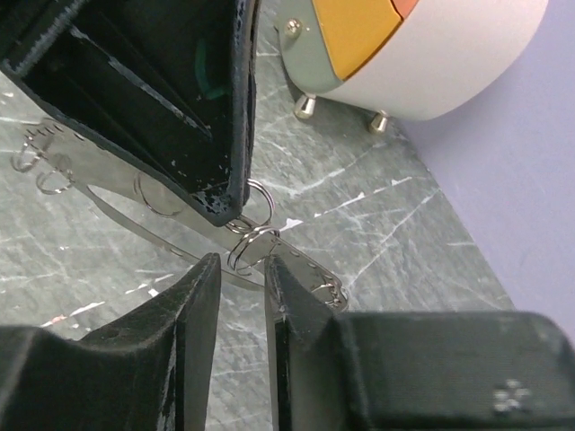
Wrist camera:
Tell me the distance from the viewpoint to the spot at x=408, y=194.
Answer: 21.3 in
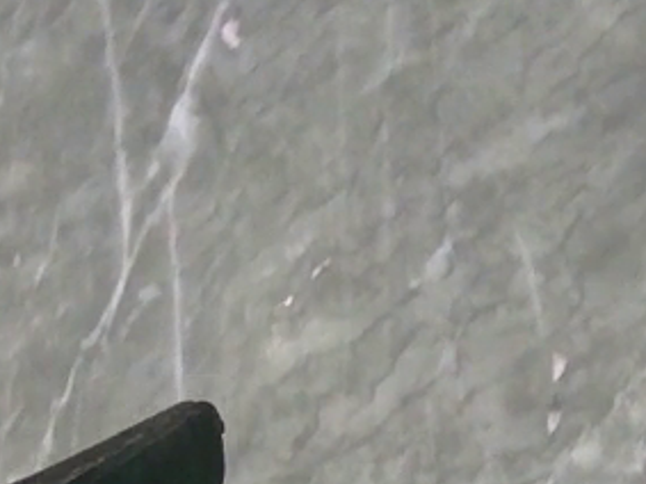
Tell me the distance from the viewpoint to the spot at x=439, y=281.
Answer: 10.8 in
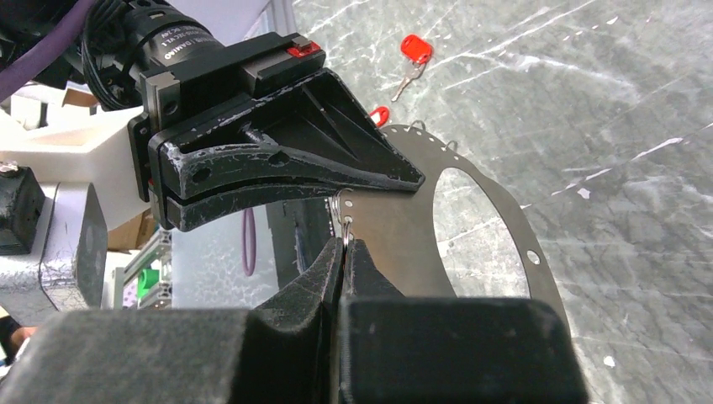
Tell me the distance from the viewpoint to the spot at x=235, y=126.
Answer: 6.0 in
